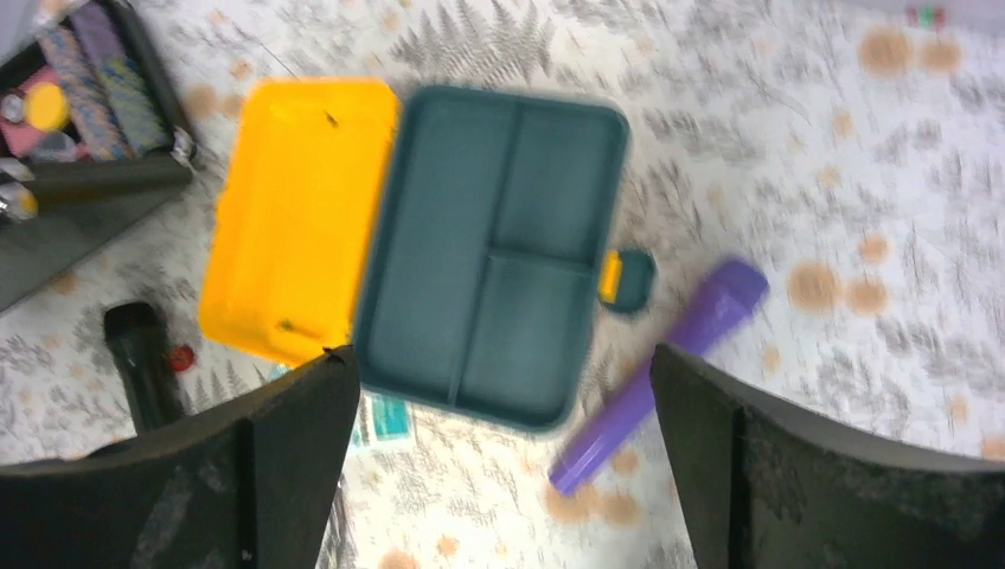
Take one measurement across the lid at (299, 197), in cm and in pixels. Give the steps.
Physical span: about 22.0 cm
Opposite edges: (264, 357), (325, 81)
Span in the image = sqrt((325 - 264)^2 + (357 - 81)^2) = 283 px
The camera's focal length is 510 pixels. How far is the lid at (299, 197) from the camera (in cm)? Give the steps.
Distance from the camera = focal length * physical span / span in the image = 510 * 22.0 / 283 = 39.6 cm
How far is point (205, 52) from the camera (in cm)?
53.2
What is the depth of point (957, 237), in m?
0.397
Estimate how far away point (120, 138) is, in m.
0.499
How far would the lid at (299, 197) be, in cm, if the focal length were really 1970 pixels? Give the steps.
Distance from the camera = focal length * physical span / span in the image = 1970 * 22.0 / 283 = 153.1 cm
